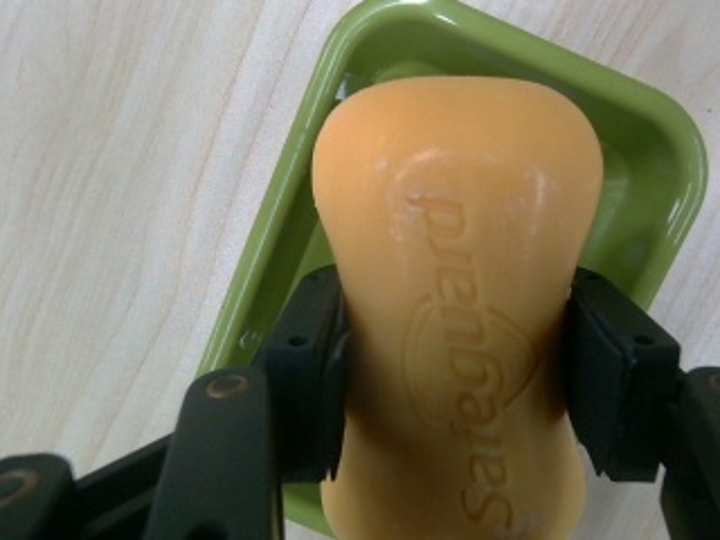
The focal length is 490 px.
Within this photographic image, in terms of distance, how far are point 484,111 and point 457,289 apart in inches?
1.09

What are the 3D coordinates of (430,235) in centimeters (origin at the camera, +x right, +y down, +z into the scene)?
(1.1, -0.5, 7.3)

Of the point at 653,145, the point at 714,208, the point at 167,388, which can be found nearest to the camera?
the point at 653,145

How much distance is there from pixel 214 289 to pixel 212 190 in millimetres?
30

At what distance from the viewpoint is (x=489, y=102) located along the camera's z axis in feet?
0.25

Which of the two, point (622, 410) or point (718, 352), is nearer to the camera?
point (622, 410)

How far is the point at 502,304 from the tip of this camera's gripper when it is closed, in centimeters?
3.8

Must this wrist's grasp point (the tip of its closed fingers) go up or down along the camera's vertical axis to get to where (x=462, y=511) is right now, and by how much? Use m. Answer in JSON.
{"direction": "down", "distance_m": 0.032}

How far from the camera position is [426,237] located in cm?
7.3

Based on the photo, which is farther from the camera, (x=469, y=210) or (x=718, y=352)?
(x=718, y=352)

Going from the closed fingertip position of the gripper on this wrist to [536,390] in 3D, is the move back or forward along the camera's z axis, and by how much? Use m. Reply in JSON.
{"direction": "back", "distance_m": 0.034}

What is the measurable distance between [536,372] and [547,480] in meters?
0.02

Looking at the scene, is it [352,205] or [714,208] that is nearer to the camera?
[352,205]

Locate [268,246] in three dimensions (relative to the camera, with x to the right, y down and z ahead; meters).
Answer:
(-0.021, -0.006, 0.116)

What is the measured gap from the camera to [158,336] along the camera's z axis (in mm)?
159

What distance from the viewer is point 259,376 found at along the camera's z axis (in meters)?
0.07

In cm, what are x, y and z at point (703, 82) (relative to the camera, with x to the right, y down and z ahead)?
(9.8, -5.4, 13.1)

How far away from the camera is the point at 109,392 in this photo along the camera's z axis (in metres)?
0.16

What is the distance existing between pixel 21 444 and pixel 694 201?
0.691 ft

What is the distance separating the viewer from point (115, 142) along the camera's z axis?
0.503ft

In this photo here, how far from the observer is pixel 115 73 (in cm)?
15.1

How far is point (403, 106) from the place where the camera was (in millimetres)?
76

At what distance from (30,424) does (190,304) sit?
6.9cm

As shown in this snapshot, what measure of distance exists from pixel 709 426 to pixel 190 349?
14.0cm

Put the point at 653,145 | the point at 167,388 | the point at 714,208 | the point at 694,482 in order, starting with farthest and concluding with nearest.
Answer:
the point at 167,388 → the point at 714,208 → the point at 653,145 → the point at 694,482

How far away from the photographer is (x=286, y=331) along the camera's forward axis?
0.08 meters

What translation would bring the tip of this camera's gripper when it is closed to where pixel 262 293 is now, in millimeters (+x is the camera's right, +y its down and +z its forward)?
(-43, -2, 10)
